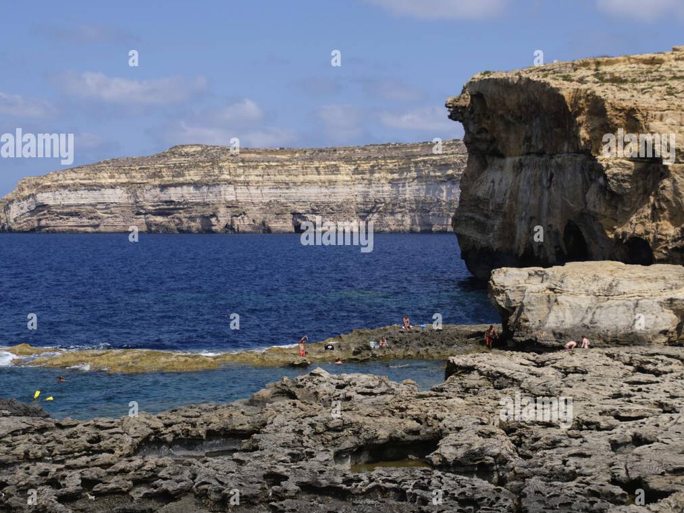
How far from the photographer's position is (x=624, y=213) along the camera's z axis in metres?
51.4

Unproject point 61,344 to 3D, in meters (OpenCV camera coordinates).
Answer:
(-16.02, 5.03, 46.19)

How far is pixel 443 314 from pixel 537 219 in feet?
37.1

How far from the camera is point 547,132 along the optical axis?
59.6 m

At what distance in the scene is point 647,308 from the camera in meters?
35.7

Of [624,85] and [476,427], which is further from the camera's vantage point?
[624,85]

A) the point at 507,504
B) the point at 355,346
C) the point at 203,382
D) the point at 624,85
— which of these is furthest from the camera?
the point at 624,85

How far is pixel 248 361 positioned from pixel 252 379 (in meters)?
3.93

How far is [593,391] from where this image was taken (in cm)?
2591

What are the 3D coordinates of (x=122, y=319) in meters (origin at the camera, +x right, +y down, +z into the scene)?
(-15.07, 4.34, 55.67)

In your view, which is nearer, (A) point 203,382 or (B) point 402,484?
(B) point 402,484

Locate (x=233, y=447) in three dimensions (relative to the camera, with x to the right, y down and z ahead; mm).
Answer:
(-3211, 5655, 23916)

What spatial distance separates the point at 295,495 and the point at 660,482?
8.38 metres

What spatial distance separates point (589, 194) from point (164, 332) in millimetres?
29204

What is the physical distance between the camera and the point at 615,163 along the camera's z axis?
1974 inches

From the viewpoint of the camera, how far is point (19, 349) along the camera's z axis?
42.9 meters

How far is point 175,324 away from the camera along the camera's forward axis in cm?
5385

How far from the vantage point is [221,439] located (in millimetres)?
24259

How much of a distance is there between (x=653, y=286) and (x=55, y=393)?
26.5 m

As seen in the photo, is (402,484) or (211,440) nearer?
(402,484)

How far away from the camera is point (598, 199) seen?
5312 cm

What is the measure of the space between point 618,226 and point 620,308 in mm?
17585

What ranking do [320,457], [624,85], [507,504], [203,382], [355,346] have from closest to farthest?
[507,504]
[320,457]
[203,382]
[355,346]
[624,85]
